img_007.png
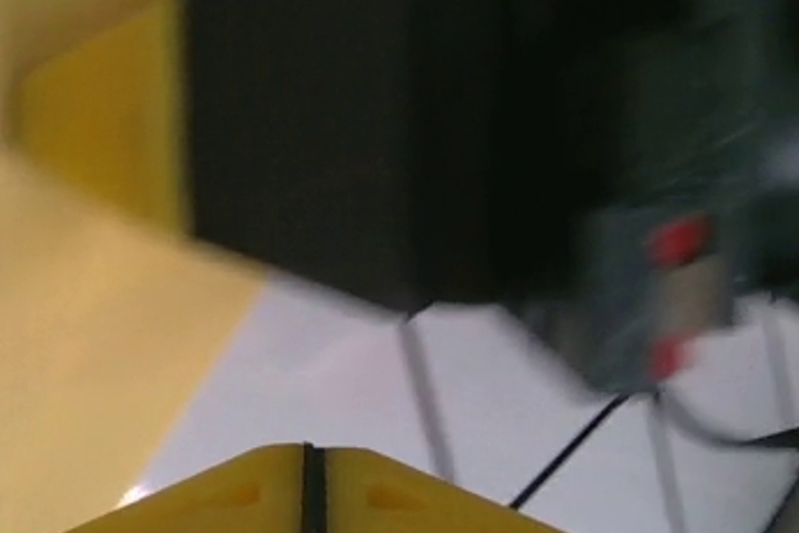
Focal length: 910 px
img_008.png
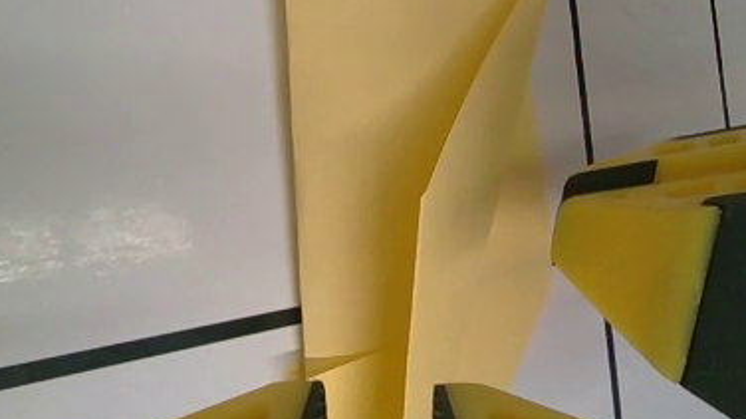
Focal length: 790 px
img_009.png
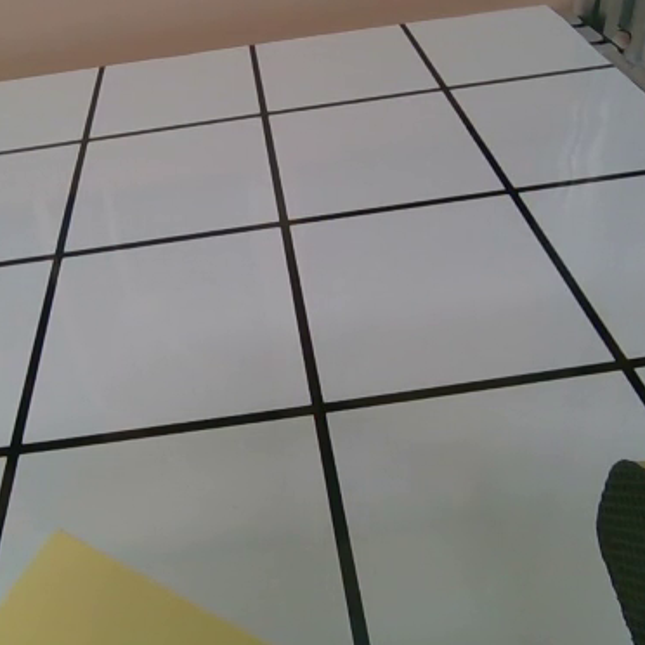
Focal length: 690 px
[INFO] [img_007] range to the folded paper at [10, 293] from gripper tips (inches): 3.1
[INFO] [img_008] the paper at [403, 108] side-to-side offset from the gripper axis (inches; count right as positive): +0.3
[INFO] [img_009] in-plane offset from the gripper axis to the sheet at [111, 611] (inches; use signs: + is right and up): -1.6, -3.7
